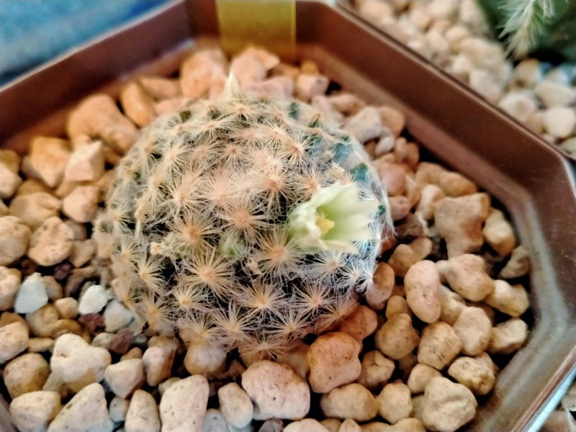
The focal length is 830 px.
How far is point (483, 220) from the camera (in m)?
0.160
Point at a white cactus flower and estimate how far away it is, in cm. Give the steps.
Location: (333, 219)
Endpoints: (290, 232), (377, 206)
Size in pixels = sqrt((377 - 290)^2 + (232 - 206)^2) = 91 px
Physical size: about 1.3 cm
Distance = focal length * physical size / size in pixels = 830 * 1.3 / 91 = 11.9 cm
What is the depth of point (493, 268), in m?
0.156
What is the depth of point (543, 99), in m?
0.180
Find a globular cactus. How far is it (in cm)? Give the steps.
Location: (244, 223)
Endpoints: (97, 232), (387, 212)
Size in pixels = sqrt((387 - 97)^2 + (232 - 212)^2) = 291 px
Physical size: about 4.6 cm
Distance = focal length * physical size / size in pixels = 830 * 4.6 / 291 = 13.1 cm
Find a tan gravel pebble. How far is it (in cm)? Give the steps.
Location: (276, 391)
Endpoints: (244, 371), (307, 411)
Size in pixels = sqrt((307 - 244)^2 + (411 - 371)^2) = 75 px
Physical size: about 1.2 cm
Distance = focal length * physical size / size in pixels = 830 * 1.2 / 75 = 13.3 cm
